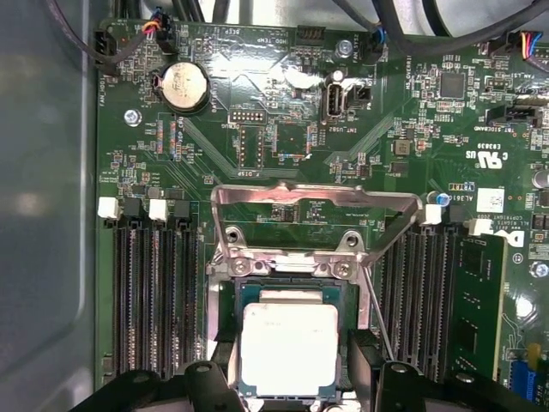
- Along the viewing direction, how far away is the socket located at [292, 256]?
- Looks like 15.5 centimeters.
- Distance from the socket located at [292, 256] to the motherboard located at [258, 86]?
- Looks like 8.0 centimeters.
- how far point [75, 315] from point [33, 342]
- I get 2.6 centimeters.
